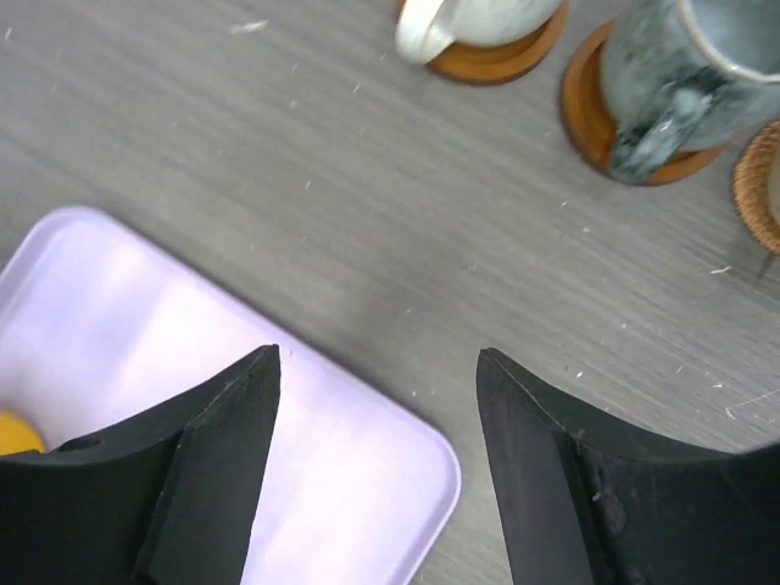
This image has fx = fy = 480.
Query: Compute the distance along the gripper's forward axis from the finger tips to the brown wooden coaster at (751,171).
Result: 16.9 cm
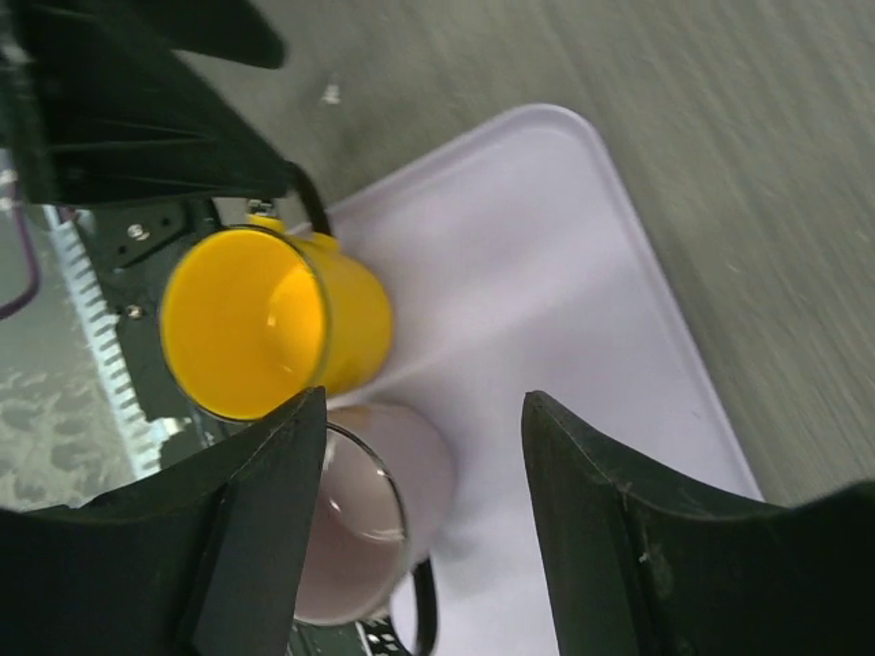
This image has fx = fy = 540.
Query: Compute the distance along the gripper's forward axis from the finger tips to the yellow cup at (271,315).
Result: 12.5 cm
